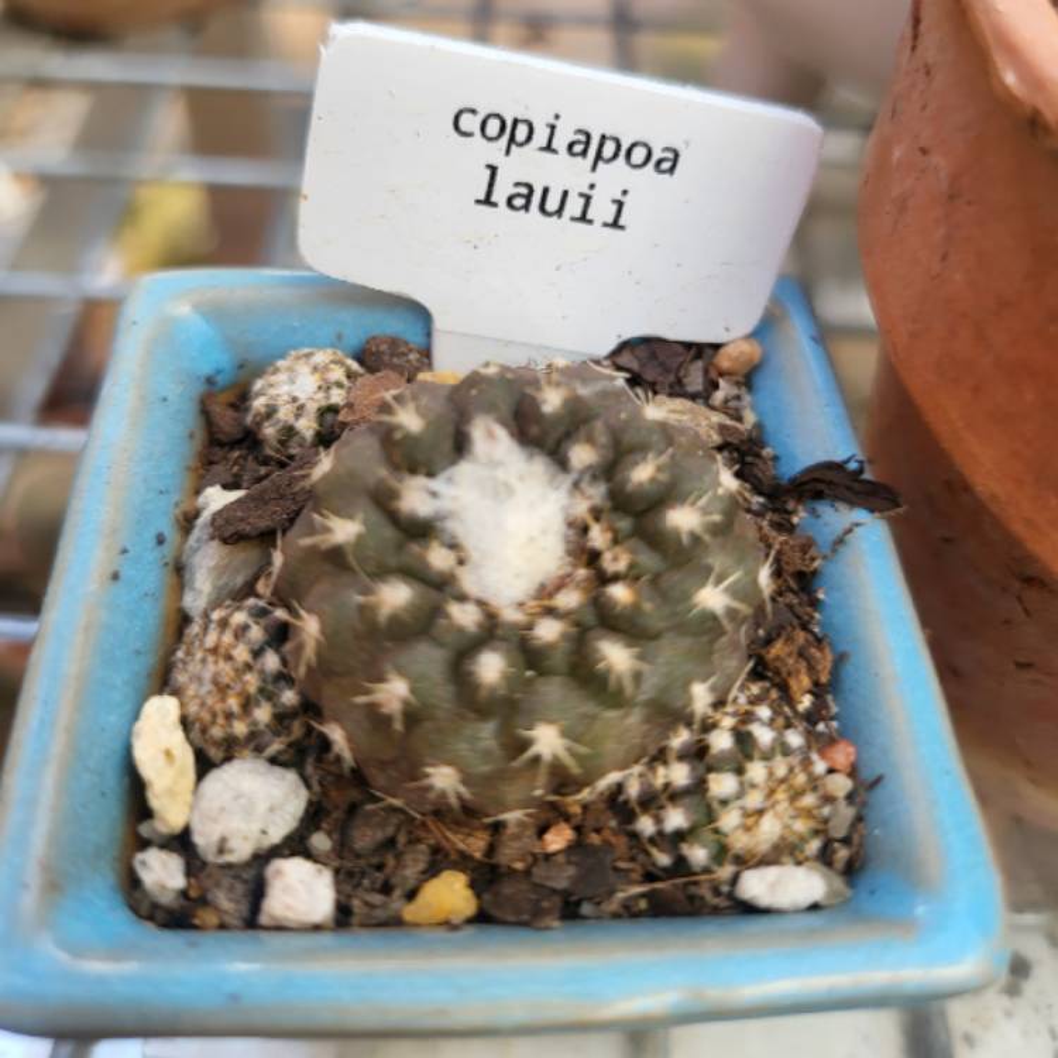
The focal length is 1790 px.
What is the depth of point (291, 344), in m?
0.191
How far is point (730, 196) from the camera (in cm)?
17.8
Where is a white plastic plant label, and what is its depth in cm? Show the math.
Location: (545, 196)
Opposite edges: (308, 158), (790, 234)
Size in the image = √((790 − 308)² + (234 − 158)²) = 488 px
Real size ≈ 4.9 cm
Depth = focal length × real size / size in the image = 1790 × 4.9 / 488 = 18.0 cm
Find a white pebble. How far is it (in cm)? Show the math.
Location: (164, 762)
Opposite edges: (155, 694), (174, 832)
Size in the image = √((174 − 155)² + (832 − 694)²) = 139 px
Real size ≈ 1.2 cm
Depth = focal length × real size / size in the image = 1790 × 1.2 / 139 = 15.5 cm
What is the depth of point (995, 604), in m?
0.177
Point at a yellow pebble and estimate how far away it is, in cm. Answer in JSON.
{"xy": [442, 902], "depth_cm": 15.0}
